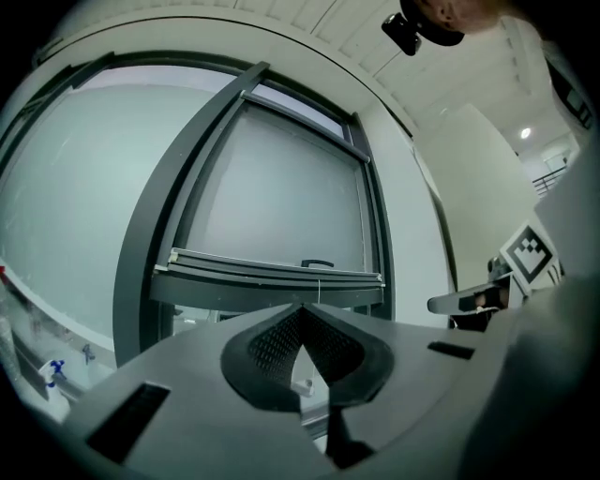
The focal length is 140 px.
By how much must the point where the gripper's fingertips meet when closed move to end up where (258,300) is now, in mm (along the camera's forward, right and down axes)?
(243, -121, 114)

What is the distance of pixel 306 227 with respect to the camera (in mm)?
578

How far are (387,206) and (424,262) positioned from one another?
14.49 inches

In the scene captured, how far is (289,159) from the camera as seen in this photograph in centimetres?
62.5

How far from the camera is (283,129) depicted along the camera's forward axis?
65.9 centimetres

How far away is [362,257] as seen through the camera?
0.705m

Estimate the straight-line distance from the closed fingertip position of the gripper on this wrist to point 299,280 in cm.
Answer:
32.3

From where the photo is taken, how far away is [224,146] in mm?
473

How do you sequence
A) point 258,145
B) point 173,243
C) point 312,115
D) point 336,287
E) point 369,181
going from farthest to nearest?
point 312,115 → point 369,181 → point 258,145 → point 336,287 → point 173,243

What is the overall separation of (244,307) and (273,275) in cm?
11.8

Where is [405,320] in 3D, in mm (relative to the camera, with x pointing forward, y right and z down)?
(503, 475, 372)

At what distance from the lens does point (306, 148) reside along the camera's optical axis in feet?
2.323

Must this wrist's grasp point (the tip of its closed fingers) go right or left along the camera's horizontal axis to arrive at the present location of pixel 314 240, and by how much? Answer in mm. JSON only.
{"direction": "right", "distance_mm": 50}

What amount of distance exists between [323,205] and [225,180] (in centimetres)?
43.5

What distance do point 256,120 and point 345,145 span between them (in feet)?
1.707

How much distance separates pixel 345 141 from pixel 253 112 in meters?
0.541

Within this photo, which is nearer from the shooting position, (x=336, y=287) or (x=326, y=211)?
(x=336, y=287)

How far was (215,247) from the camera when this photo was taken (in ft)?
1.296

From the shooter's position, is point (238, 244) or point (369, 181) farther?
point (369, 181)

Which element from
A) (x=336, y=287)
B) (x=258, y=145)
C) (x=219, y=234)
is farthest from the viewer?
(x=258, y=145)

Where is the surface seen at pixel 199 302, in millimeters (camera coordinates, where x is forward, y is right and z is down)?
(282, -245, 155)

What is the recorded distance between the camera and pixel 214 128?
38.1cm

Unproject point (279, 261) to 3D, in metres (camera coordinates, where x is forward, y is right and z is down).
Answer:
(0.489, -0.073, 0.080)

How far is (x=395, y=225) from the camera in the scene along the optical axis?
2.191 feet

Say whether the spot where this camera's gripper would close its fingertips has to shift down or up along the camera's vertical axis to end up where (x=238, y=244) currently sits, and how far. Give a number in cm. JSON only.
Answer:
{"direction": "up", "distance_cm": 3.4}

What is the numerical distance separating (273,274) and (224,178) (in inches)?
14.93
